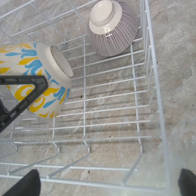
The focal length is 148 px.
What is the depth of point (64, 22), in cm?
43.6
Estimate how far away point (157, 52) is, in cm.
30.0
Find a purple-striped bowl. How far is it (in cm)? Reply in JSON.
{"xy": [113, 29], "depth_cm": 27.1}
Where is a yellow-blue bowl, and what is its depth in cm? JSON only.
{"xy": [38, 71], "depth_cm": 18.8}
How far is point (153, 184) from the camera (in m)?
0.251
